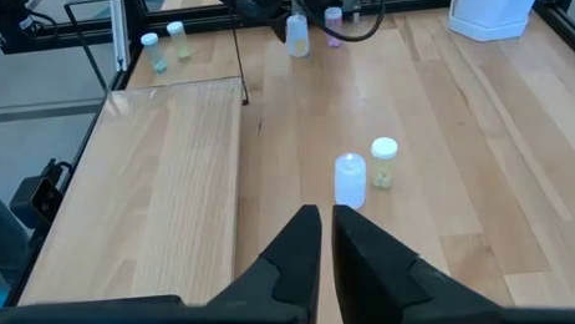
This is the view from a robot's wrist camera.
From the lens, the surface at (395, 181) is about 47.7cm away.
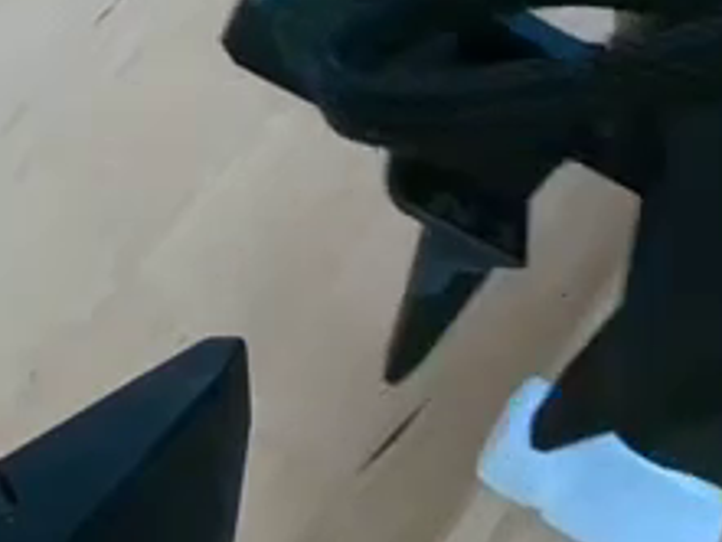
From the lens, the surface at (233, 99) is about 35.8cm away.
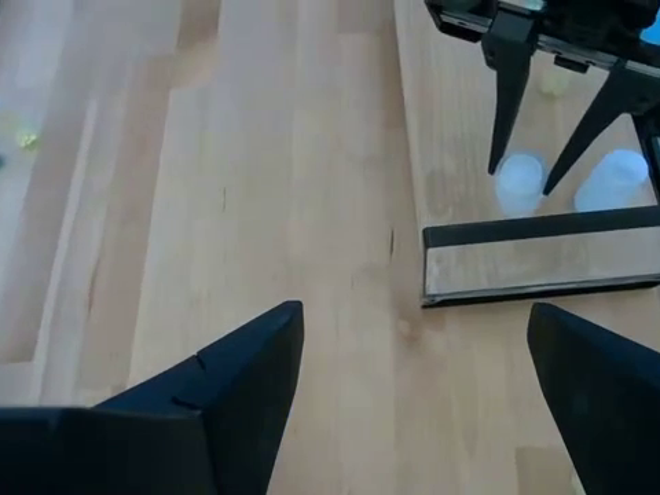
From the lens, the surface at (264, 44) is about 51.6cm away.
